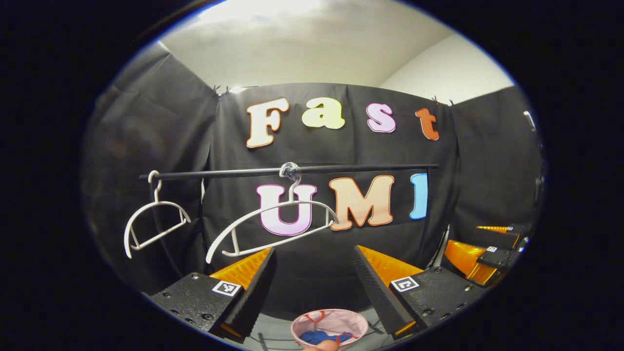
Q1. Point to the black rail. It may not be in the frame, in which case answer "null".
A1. column 341, row 168

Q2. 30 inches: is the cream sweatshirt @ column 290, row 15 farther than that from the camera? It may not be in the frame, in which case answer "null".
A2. null

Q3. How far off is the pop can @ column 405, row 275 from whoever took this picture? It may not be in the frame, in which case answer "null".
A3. null

